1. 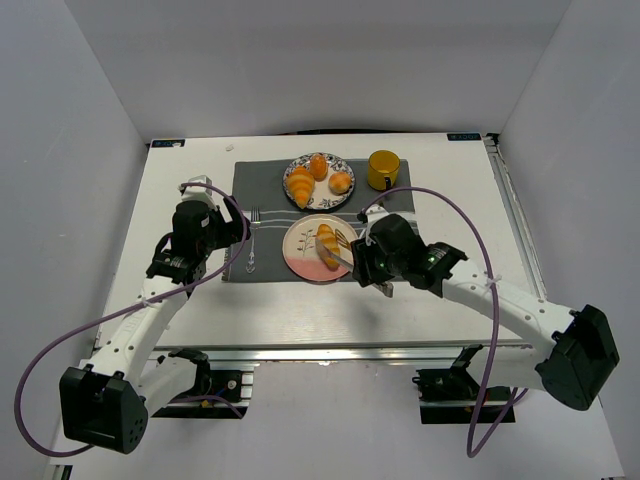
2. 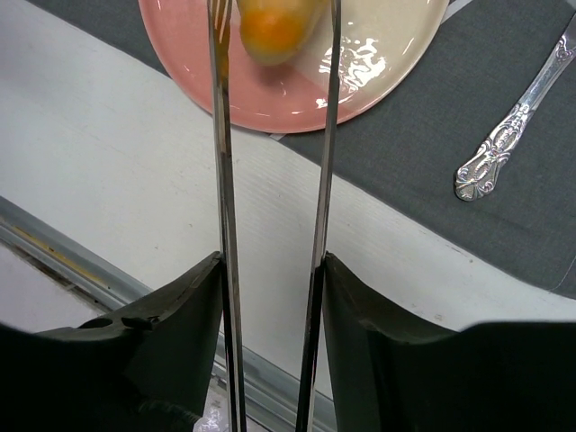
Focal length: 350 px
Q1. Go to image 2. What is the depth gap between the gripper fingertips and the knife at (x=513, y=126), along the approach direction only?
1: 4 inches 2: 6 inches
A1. 1: 4 inches

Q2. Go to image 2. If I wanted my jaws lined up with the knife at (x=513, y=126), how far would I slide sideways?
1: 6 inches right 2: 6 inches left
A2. 1: 6 inches right

